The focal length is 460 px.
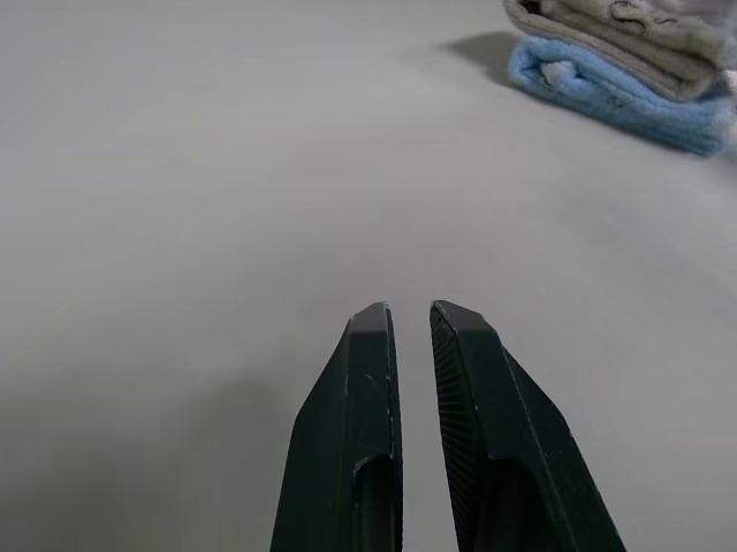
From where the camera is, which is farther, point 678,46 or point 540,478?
point 678,46

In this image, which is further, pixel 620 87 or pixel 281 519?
pixel 620 87

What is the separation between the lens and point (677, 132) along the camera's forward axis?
311 mm

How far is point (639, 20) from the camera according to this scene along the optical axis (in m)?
0.301

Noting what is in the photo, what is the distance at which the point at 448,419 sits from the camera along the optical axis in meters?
0.075

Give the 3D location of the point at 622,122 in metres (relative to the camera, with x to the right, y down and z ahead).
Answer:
(0.183, -0.112, 0.324)

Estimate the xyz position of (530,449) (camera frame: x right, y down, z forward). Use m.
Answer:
(0.022, 0.023, 0.060)

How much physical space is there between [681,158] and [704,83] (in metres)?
0.048

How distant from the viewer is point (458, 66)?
0.362 meters

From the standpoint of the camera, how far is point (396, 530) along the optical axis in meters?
0.062

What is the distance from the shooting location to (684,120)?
302mm

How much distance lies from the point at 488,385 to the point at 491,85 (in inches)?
12.93

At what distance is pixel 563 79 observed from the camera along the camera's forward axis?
1.087ft

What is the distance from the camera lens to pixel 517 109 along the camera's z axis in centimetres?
31.9

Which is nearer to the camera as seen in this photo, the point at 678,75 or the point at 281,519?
the point at 281,519

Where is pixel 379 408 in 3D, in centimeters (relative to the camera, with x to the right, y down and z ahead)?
(0.2, 1.9, 6.4)

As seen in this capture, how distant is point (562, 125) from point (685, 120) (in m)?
0.080

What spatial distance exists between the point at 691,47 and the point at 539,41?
0.096m

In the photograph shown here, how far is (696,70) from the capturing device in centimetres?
29.1

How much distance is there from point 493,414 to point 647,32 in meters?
0.343

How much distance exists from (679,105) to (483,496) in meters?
0.344
